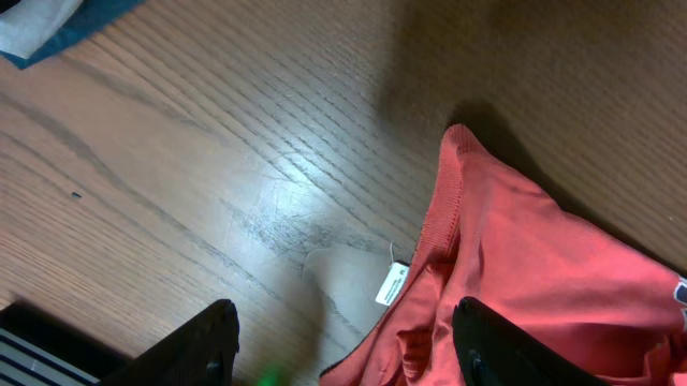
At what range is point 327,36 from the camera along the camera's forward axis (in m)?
0.17

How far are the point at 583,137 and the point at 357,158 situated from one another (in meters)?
0.11

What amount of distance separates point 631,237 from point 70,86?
12.75 inches

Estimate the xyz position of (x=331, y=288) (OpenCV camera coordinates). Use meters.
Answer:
(-0.010, 0.061, 0.223)

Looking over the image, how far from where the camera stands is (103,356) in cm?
26.6

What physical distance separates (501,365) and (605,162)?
0.510 feet

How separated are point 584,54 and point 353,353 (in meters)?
0.22

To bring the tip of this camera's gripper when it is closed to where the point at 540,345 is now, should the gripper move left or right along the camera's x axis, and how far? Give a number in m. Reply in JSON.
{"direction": "right", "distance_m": 0.038}

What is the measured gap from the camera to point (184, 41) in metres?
0.18

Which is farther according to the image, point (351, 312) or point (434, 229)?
point (351, 312)

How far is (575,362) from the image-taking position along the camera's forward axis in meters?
0.21

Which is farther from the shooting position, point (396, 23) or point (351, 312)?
point (351, 312)

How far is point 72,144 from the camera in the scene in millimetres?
209

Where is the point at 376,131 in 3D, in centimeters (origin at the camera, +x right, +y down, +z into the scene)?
(1.6, -3.3, 18.5)

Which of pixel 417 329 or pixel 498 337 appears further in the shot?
pixel 417 329

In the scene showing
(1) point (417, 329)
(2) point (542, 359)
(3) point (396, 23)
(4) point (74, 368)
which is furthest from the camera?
(4) point (74, 368)

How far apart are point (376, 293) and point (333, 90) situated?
12.6 centimetres

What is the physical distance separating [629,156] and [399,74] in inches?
4.83

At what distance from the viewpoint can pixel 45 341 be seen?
0.839 feet

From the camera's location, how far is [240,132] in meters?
0.19

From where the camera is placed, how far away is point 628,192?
0.18 m

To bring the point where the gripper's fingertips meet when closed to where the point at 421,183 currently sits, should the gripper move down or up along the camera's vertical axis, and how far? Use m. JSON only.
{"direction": "up", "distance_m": 0.039}

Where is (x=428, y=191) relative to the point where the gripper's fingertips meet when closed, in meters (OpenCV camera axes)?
(0.047, -0.035, 0.098)

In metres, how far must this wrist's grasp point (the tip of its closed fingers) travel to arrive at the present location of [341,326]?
0.15

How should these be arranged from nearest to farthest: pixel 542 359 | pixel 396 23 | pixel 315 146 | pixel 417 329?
pixel 542 359 → pixel 396 23 → pixel 315 146 → pixel 417 329

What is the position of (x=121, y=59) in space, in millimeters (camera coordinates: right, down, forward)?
(-122, -73, 187)

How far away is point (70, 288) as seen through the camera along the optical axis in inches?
9.84
